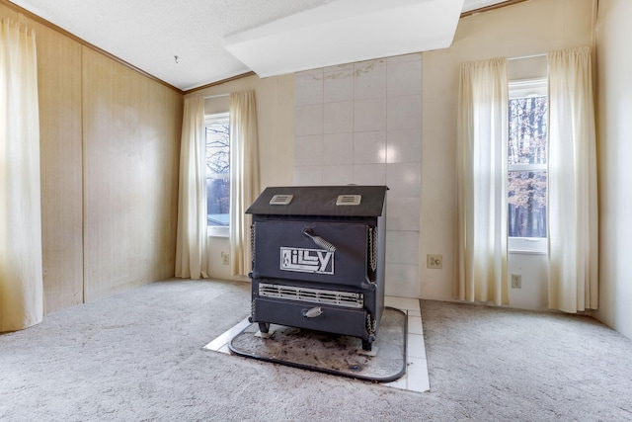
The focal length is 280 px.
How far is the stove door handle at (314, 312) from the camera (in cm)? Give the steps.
Opposite edges: (303, 316), (322, 309)
True span: about 11.0 cm
Span in pixels = sqrt((322 - 303)^2 + (316 - 309)^2) = 20 px
Distance = focal length * true span / span in pixels = 280 * 11.0 / 20 = 154.0 cm
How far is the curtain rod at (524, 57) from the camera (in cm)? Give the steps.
Opposite edges: (506, 59), (546, 54)
True span: about 32.6 cm
Span in pixels = sqrt((546 - 506)^2 + (59 - 54)^2) = 40 px
Distance = focal length * true span / span in pixels = 280 * 32.6 / 40 = 228.2 cm
